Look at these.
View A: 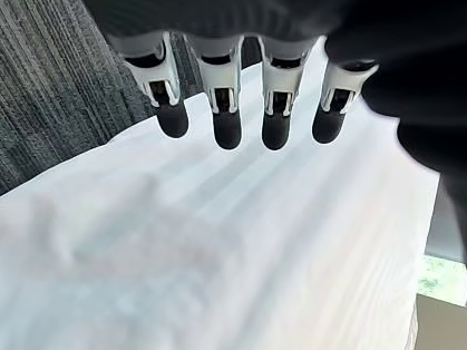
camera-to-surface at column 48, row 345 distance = 172 millimetres
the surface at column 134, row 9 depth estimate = 76 millimetres
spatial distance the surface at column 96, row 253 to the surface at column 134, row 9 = 169 millimetres
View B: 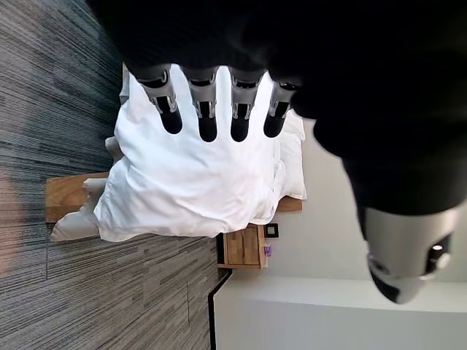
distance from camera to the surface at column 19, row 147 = 606 millimetres
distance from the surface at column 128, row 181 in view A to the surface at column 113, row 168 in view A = 20 millimetres
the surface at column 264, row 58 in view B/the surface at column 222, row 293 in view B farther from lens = The surface at column 222, row 293 in view B
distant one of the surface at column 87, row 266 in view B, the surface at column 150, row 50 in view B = The surface at column 87, row 266 in view B
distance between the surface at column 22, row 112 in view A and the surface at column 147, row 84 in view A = 541 millimetres
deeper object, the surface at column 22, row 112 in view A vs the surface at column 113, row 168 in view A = The surface at column 22, row 112 in view A
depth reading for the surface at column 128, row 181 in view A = 252 millimetres
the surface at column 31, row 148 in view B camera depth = 634 millimetres
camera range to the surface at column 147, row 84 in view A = 139 millimetres
